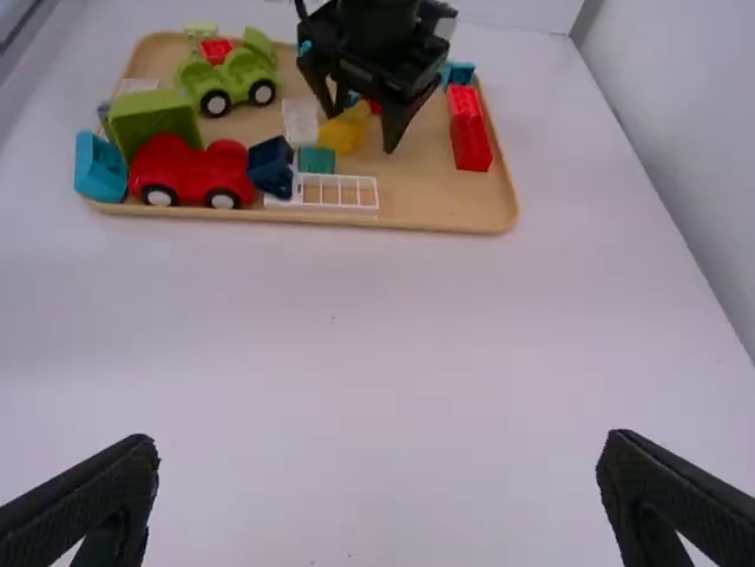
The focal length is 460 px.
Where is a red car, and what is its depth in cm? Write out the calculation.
Pixel: (171, 174)
Edge pixels: (131, 168), (245, 173)
Size in pixels = sqrt((245 - 131)^2 + (173 - 168)^2) = 114 px
True size: about 8.6 cm
Distance from the camera = focal length * true size / size in pixels = 460 * 8.6 / 114 = 34.7 cm
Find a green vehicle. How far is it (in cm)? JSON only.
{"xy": [244, 77], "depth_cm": 45.3}
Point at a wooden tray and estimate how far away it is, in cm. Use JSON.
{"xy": [426, 195], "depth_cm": 43.2}
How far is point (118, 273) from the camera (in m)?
0.34
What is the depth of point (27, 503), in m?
0.07
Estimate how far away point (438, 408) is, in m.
0.32
